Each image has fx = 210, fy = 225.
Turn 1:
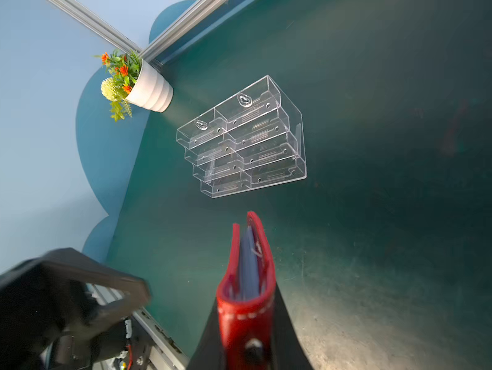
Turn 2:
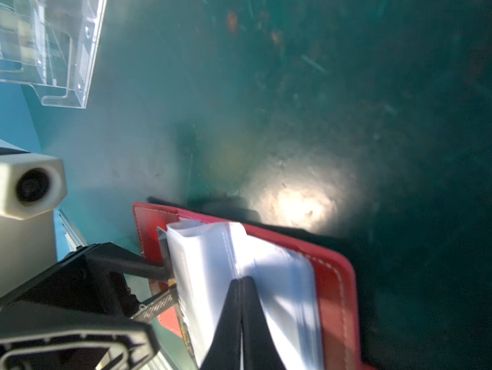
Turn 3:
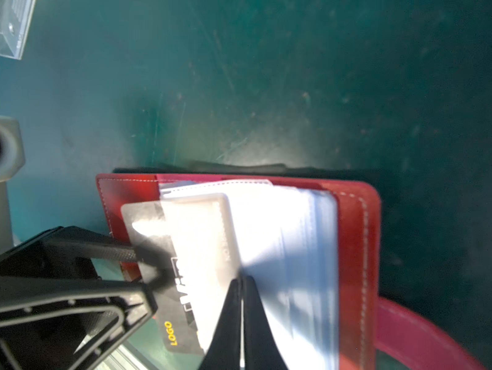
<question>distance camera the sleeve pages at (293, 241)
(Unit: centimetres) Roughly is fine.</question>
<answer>8 cm</answer>
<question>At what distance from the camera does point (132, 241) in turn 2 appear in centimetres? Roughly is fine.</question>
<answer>20 cm</answer>
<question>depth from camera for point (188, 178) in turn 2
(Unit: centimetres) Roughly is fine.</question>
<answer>11 cm</answer>
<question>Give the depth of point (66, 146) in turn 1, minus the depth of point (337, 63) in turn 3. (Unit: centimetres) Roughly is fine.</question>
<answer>55 cm</answer>
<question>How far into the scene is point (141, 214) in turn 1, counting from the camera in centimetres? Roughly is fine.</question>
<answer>59 cm</answer>
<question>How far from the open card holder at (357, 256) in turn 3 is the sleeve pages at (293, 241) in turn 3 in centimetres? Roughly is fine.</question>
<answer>2 cm</answer>
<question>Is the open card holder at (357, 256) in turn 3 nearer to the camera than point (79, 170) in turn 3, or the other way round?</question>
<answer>the open card holder at (357, 256) in turn 3</answer>
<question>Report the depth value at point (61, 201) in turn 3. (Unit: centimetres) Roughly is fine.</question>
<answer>19 cm</answer>
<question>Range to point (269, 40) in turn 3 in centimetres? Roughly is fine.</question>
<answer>7 cm</answer>
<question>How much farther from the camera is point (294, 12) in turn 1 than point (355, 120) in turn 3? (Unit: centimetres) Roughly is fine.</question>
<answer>34 cm</answer>
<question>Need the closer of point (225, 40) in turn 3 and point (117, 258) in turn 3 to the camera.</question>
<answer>point (225, 40) in turn 3</answer>
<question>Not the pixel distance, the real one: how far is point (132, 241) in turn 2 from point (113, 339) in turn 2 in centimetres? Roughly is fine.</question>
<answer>12 cm</answer>
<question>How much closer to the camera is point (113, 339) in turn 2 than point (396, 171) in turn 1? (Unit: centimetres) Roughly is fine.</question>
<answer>14 cm</answer>
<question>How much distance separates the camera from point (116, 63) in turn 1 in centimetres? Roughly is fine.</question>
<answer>58 cm</answer>
